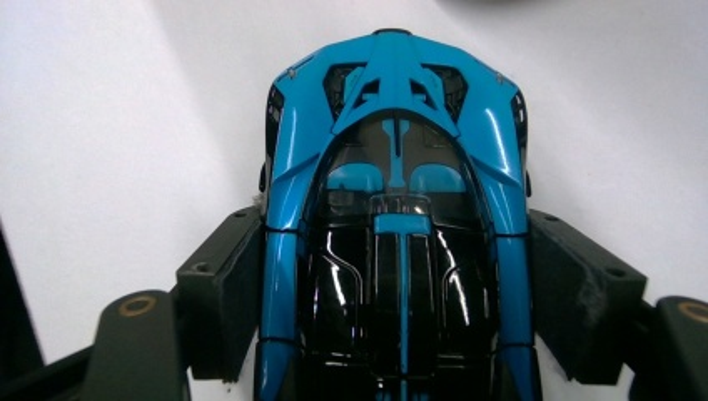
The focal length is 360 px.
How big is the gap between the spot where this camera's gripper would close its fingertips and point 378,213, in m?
0.037

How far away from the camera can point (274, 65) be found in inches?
4.84

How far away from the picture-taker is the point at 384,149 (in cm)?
8.0

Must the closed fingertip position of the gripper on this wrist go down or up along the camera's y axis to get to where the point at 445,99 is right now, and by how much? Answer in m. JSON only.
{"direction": "up", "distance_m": 0.032}

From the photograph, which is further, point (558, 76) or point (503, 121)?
point (558, 76)

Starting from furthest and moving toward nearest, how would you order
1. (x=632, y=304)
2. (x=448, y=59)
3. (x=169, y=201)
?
(x=169, y=201)
(x=448, y=59)
(x=632, y=304)

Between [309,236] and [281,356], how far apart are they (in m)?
0.025

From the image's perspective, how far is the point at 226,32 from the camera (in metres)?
0.126

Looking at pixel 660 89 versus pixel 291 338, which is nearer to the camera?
pixel 291 338

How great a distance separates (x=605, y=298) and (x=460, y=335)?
0.026 metres

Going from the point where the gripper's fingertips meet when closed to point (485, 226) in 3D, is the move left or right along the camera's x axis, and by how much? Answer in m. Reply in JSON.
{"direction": "right", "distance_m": 0.019}

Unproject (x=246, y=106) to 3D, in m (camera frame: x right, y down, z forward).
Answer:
(-0.035, -0.032, 0.120)

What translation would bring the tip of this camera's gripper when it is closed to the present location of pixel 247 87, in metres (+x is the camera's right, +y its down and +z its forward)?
(-0.044, -0.046, 0.009)

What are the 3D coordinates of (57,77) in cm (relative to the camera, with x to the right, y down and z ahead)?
(-10.0, -4.2, 12.2)

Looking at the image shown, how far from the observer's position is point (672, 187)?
11.2 centimetres

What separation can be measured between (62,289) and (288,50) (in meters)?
0.102

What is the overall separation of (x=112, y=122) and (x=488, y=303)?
0.408 feet

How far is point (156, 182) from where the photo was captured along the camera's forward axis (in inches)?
4.45

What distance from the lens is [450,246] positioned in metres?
0.075

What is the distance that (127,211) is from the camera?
0.364 ft

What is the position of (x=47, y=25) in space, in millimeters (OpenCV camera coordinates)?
(-107, -62, 127)

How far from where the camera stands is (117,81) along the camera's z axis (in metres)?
0.122

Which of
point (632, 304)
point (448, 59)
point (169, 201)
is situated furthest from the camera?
point (169, 201)

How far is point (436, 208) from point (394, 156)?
14 millimetres

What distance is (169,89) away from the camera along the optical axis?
121mm

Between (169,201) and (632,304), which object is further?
(169,201)
